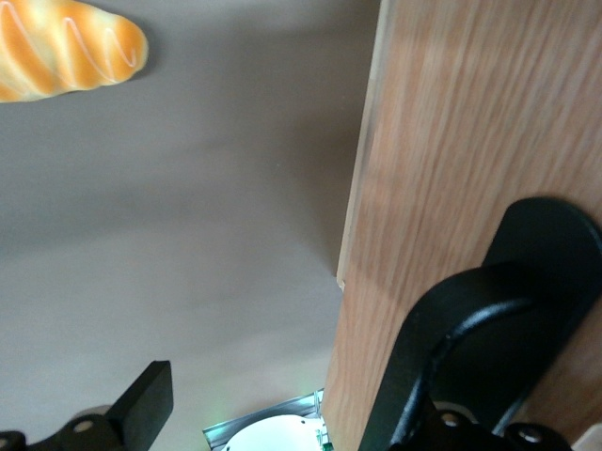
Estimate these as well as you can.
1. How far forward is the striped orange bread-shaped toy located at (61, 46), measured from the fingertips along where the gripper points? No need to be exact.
8 cm forward.
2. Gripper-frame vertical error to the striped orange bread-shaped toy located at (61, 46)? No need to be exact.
For the arm to point straight at the striped orange bread-shaped toy located at (61, 46), its up/down shift in the gripper's frame is 15 cm up.
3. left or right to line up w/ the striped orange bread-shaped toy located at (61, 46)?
For the striped orange bread-shaped toy located at (61, 46), it's left.
